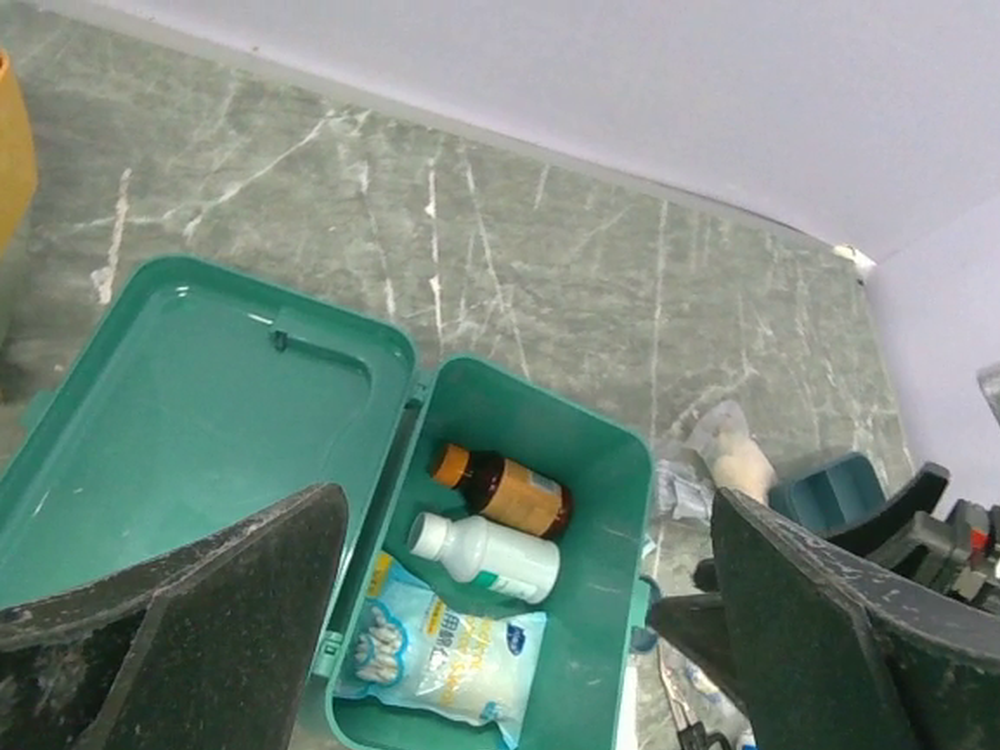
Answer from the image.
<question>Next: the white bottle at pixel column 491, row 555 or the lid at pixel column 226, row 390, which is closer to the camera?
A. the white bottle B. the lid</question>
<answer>B</answer>
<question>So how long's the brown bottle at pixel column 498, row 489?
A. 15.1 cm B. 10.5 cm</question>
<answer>B</answer>
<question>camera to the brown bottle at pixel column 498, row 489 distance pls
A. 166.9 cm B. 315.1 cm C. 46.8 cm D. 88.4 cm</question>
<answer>C</answer>
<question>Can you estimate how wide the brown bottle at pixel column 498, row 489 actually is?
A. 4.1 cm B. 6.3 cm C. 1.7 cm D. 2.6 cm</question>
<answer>A</answer>
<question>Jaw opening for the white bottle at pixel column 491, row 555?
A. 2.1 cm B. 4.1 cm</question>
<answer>B</answer>
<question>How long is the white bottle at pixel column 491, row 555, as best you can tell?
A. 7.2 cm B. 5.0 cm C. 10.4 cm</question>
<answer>C</answer>
